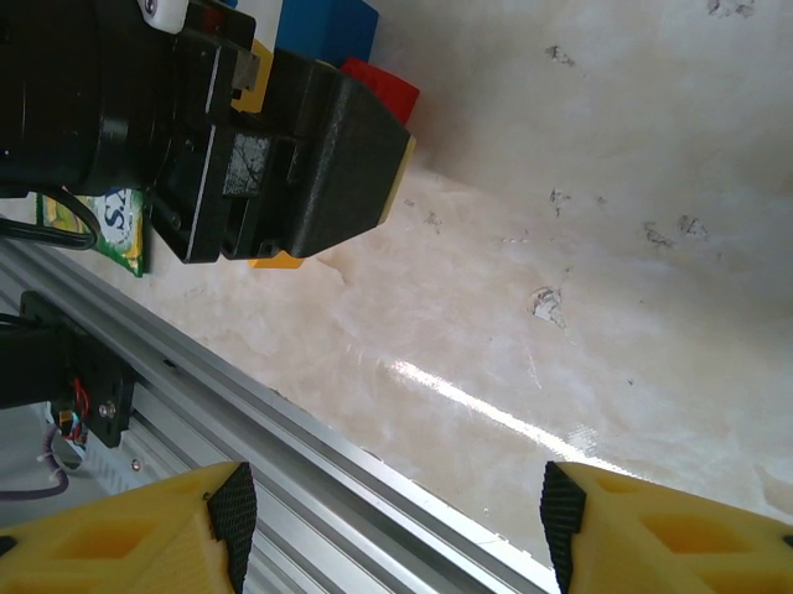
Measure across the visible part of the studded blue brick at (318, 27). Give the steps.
True span ~ 4.3 cm
Edges: (280, 21), (373, 37)
Span in the image = sqrt((373 - 280)**2 + (37 - 21)**2) = 94 px
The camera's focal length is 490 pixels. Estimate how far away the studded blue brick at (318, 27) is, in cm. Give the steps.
Depth = focal length * true span / span in the image = 490 * 4.3 / 94 = 22.4 cm
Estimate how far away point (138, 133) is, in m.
0.131
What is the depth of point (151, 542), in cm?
6.2
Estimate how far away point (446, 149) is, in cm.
21.5
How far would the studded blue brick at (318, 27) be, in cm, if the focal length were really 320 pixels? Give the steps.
Depth = focal length * true span / span in the image = 320 * 4.3 / 94 = 14.6 cm
